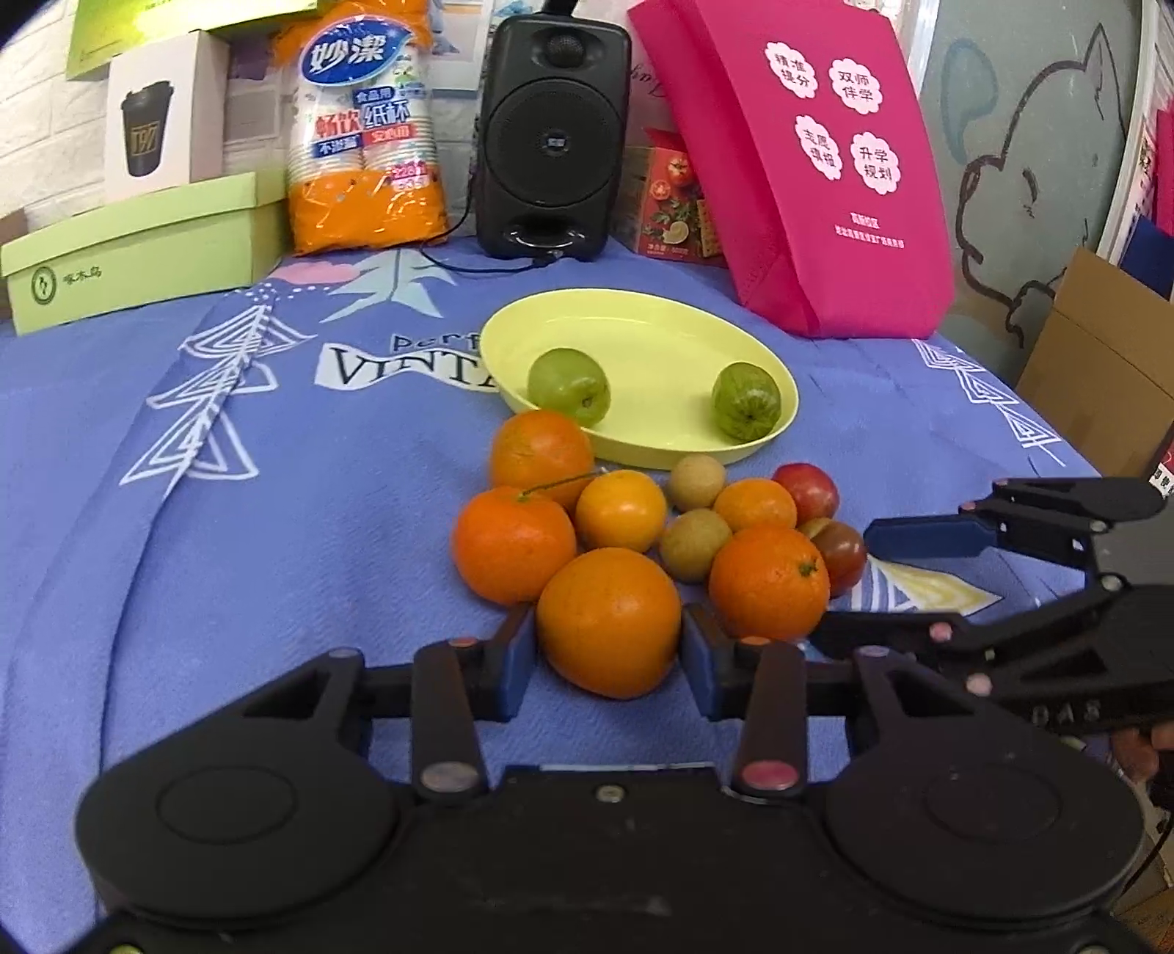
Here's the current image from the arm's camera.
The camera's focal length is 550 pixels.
Q: The large orange at x=609, y=610 width? Answer in a sentence.
A: To grasp the large orange at x=609, y=610, the gripper must open about 1.5 in.
Q: Range to the large orange at x=609, y=610? Answer in a sentence.
A: The photo places the large orange at x=609, y=610 at a depth of 5.3 in.
Q: Could you tell me how far apart the pink bag at x=792, y=100 and the yellow plate at x=662, y=352 really are? Answer in a sentence.
A: The Euclidean distance from the pink bag at x=792, y=100 to the yellow plate at x=662, y=352 measures 12.9 in.
Q: Find which of the pink bag at x=792, y=100 and the yellow plate lies farther from the camera. Answer in a sentence.
A: Of the pink bag at x=792, y=100 and the yellow plate, the more distant from the viewpoint is the pink bag.
